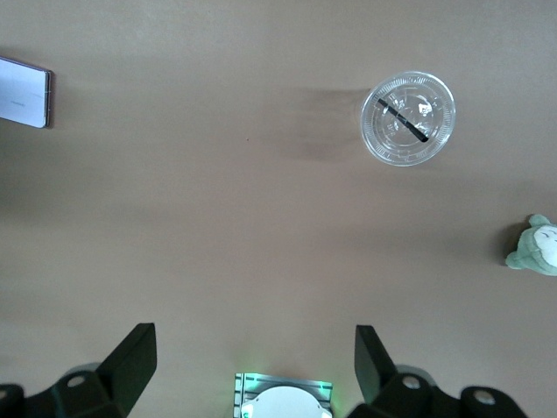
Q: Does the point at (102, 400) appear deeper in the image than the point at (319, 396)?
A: No
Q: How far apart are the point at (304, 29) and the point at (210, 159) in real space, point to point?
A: 0.229 m
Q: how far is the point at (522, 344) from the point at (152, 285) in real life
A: 0.683 m
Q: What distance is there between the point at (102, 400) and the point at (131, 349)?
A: 0.028 m
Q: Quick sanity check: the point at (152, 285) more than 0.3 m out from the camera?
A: Yes
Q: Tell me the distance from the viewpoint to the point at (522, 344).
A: 0.608 m
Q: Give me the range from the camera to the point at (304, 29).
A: 0.455 m
